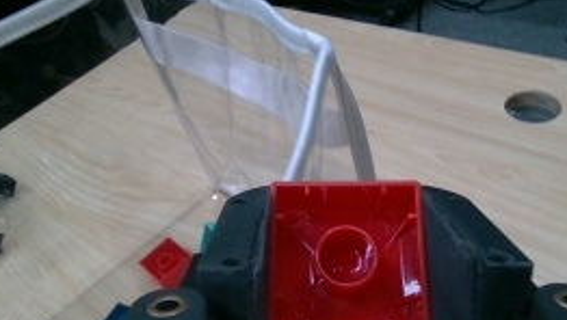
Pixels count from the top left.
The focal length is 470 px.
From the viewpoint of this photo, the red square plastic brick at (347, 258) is 10.1 cm away.
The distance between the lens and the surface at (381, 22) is 188.1 cm.
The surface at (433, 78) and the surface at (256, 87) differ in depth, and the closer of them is the surface at (256, 87).
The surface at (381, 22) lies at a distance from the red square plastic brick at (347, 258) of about 190.5 cm.
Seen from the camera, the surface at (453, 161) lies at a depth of 40.8 cm.
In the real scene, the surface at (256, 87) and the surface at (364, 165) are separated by 8.9 cm, point to point.
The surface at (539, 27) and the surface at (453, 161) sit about 154.8 cm from each other.
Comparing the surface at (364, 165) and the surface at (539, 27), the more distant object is the surface at (539, 27).
